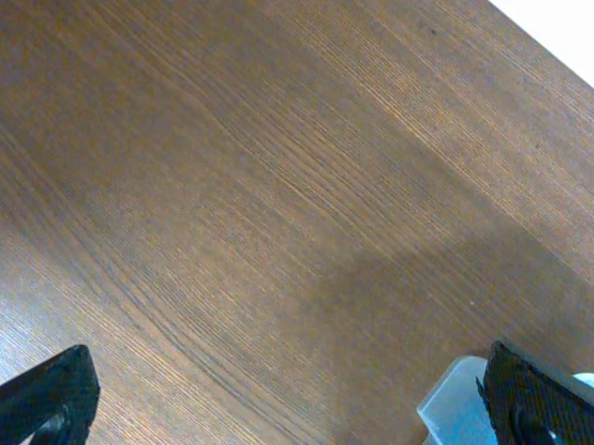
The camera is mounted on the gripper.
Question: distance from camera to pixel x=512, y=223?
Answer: 14.1 inches

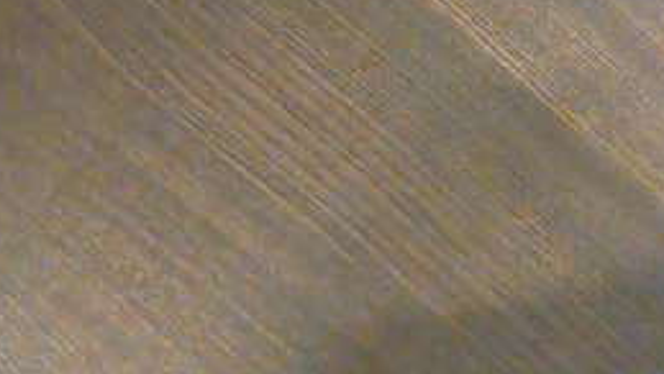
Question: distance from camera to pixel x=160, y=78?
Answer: 13.5 inches

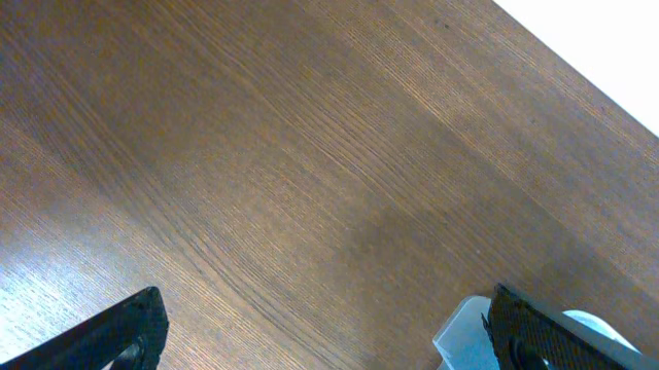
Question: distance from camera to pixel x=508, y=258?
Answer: 13.7 inches

